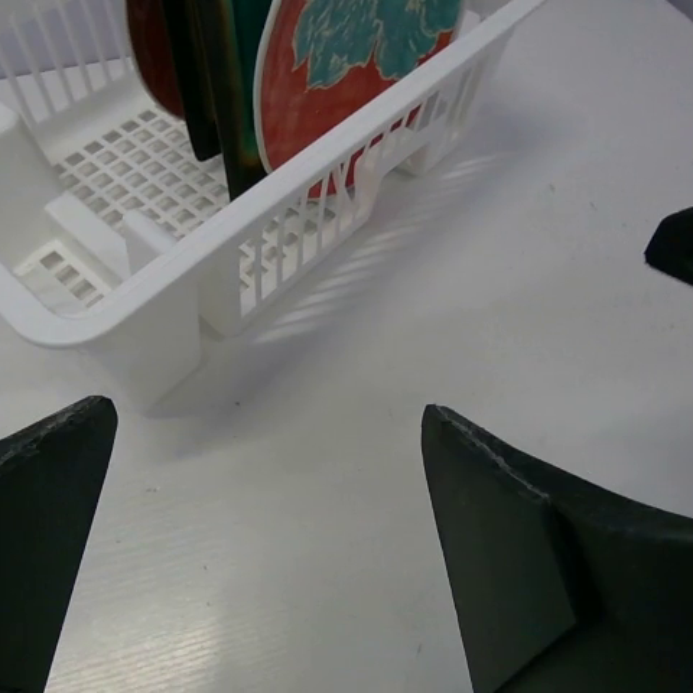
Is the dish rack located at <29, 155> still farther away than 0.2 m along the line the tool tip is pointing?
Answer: Yes
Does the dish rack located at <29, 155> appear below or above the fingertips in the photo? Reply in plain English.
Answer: In the photo, the dish rack located at <29, 155> is above the fingertips.
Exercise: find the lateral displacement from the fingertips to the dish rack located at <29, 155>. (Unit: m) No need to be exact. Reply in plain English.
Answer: The side offset from the fingertips to the dish rack located at <29, 155> works out to 0.17 m left.
